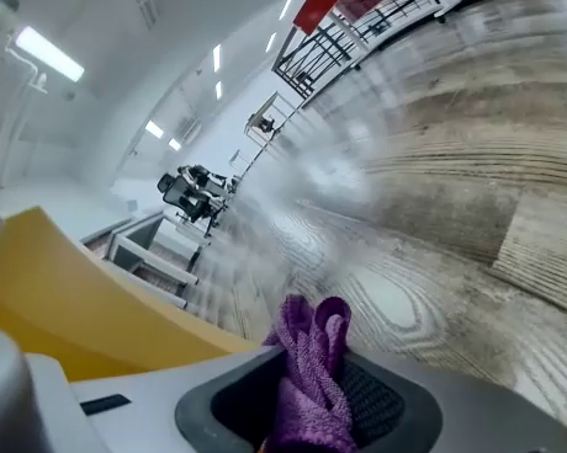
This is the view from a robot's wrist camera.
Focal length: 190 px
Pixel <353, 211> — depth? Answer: In this image, the depth of pixel <353, 211> is roughly 0.270 m.
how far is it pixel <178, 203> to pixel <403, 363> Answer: The actual distance between pixel <178, 203> and pixel <403, 363> is close to 3.330 m.
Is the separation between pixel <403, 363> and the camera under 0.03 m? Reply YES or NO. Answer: NO.
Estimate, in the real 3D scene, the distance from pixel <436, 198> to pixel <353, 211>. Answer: Pixel <436, 198> and pixel <353, 211> are 0.125 m apart.
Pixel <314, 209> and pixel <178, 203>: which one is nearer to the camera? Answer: Of the two, pixel <314, 209> and pixel <178, 203>, the one nearest the camera is pixel <314, 209>.
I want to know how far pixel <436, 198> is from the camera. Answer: The scene depth at pixel <436, 198> is 0.157 m.
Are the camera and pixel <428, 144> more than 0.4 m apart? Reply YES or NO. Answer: NO.
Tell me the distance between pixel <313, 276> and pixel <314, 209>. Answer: Measured in 3D, the distance from pixel <313, 276> to pixel <314, 209> is 0.165 m.
